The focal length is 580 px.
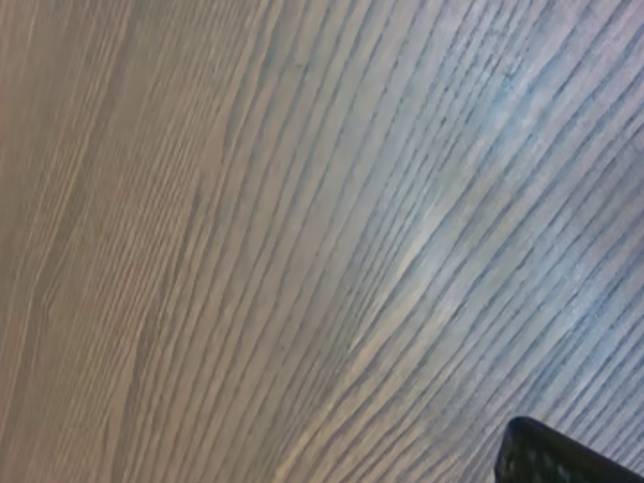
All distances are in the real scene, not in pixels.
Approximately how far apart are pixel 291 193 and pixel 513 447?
0.219 meters

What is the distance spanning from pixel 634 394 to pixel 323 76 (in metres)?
0.188

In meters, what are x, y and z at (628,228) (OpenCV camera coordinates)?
(0.115, -0.005, 0.245)

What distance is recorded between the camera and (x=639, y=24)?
0.232 metres

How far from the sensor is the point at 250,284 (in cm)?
32.6

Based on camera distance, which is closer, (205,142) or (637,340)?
(637,340)

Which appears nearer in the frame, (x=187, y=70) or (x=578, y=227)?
(x=578, y=227)

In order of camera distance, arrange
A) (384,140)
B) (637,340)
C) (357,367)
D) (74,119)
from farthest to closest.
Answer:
(74,119), (357,367), (384,140), (637,340)

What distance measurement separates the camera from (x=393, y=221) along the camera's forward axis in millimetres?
284

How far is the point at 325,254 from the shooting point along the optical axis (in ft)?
0.993

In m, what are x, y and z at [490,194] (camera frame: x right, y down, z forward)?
(0.070, -0.020, 0.264)

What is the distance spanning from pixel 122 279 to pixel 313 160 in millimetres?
159

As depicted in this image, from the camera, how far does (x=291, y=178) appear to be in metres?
0.303

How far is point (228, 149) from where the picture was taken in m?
0.317

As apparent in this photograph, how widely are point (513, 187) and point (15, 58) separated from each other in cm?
33.7

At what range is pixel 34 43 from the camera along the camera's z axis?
0.369m

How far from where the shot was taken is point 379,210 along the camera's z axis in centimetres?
28.6

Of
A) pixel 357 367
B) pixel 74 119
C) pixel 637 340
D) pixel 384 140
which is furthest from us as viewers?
pixel 74 119

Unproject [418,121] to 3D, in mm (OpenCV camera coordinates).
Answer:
(42, -54, 271)

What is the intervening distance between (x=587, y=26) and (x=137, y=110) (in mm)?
234

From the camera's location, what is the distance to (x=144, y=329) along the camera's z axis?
36.7 centimetres

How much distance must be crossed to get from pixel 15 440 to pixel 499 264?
0.413 meters

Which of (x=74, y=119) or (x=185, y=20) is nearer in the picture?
(x=185, y=20)
